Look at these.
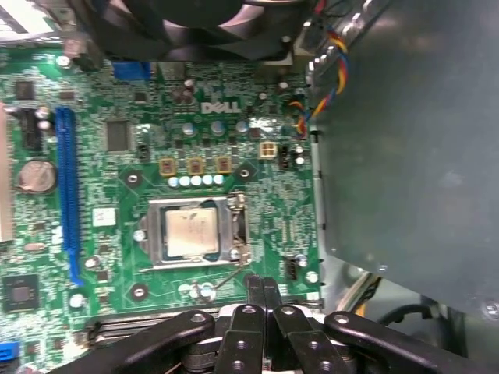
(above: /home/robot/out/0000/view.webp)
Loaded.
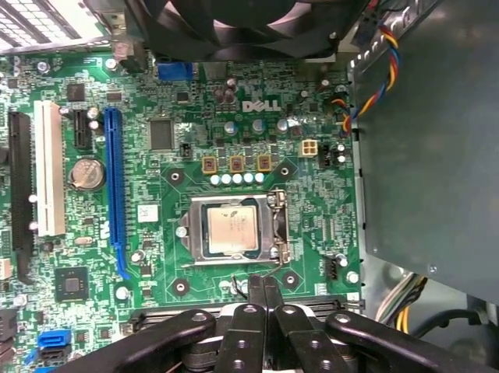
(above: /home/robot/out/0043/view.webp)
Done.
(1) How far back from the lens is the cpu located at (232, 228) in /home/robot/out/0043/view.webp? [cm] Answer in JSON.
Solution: {"result_cm": 20.7}
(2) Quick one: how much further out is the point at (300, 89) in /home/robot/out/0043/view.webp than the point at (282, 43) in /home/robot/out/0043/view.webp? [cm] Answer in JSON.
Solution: {"result_cm": 5.9}
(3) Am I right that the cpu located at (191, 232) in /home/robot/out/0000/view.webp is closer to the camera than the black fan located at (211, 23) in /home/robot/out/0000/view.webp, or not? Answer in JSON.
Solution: {"result": false}
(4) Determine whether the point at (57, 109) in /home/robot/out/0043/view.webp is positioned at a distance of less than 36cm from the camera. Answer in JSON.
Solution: {"result": true}
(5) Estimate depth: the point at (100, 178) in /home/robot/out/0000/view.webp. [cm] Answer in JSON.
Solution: {"result_cm": 20.3}
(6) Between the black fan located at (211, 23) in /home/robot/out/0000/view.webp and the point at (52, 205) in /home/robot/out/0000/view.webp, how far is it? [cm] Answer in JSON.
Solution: {"result_cm": 15.3}
